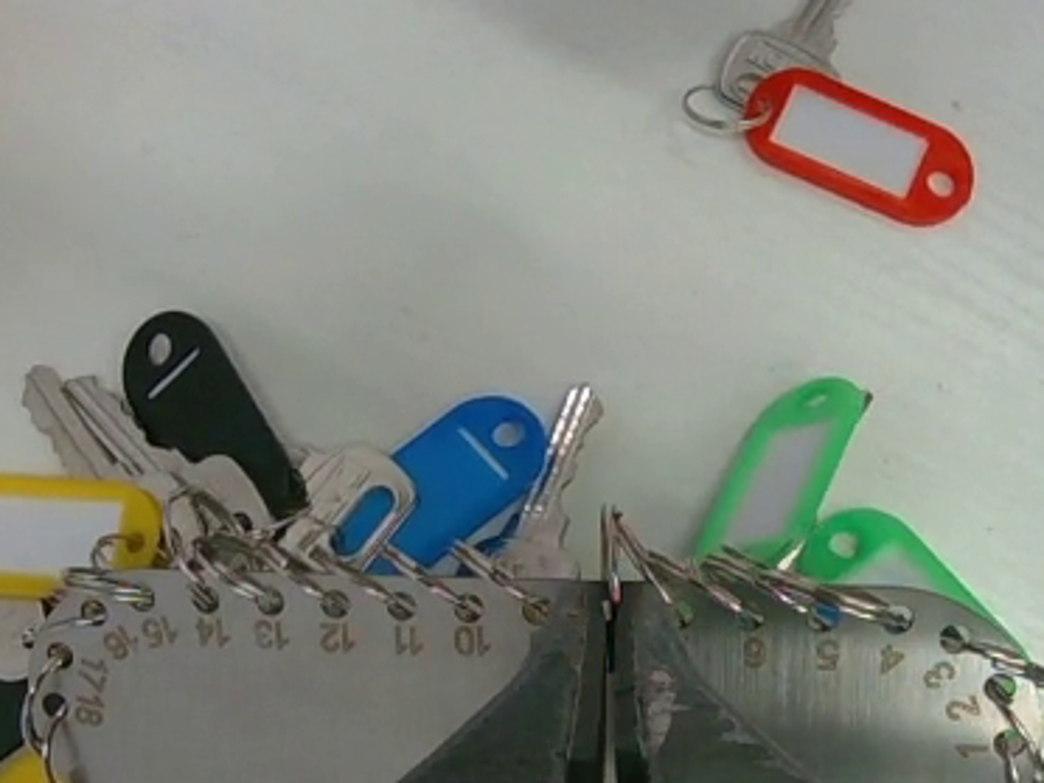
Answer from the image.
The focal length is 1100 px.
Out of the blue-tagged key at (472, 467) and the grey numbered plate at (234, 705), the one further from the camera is the blue-tagged key.
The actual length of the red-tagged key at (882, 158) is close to 1.9in.
